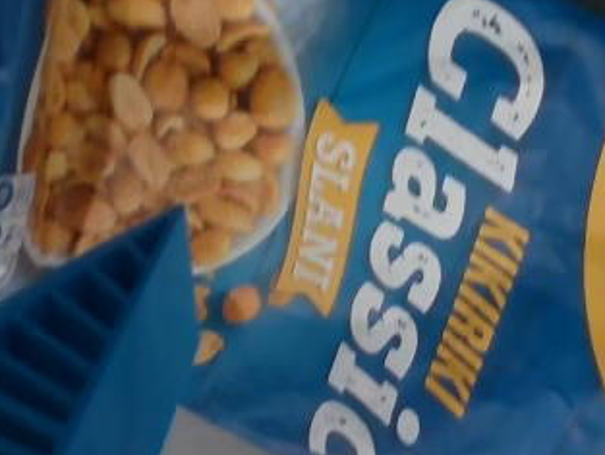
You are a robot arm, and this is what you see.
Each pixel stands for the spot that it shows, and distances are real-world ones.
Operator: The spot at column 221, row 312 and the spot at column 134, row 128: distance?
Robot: Just about 2.1 in.
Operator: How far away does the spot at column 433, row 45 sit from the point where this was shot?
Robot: 10.3 in.
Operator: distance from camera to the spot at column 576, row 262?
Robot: Maybe 10.6 in.
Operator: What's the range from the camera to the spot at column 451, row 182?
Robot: About 10.7 in from the camera.
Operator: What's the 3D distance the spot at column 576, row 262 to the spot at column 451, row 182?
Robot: Roughly 1.4 in.
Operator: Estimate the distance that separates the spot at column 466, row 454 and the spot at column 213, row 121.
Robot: It's about 4.1 in.
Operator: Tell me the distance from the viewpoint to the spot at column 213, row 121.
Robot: About 11.0 in from the camera.
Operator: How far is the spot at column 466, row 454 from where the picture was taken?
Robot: Its depth is about 11.4 in.
